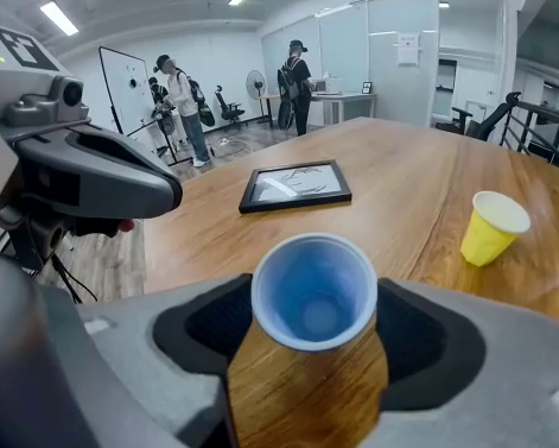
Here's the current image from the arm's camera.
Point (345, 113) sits 2.9 m from the camera.
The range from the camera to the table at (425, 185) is 0.3 m.
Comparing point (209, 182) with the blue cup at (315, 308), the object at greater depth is point (209, 182).
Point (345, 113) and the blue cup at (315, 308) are 3.7 m apart.
